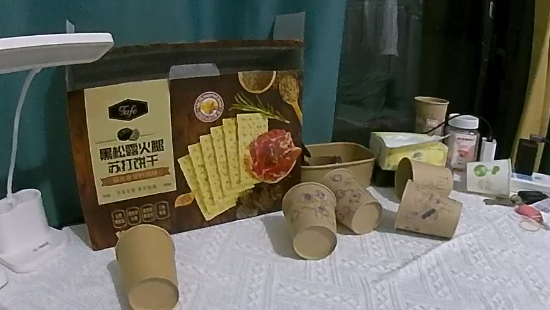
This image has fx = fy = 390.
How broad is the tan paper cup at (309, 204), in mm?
Around 60 mm, I'd say.
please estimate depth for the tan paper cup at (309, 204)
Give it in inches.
19.0 in.
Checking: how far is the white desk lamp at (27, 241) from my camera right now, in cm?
40.7 cm.
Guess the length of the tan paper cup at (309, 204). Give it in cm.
About 10.3 cm, I think.
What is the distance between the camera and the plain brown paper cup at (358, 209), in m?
About 0.521 m from the camera.
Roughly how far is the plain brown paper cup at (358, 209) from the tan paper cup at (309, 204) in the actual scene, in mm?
That's roughly 74 mm.
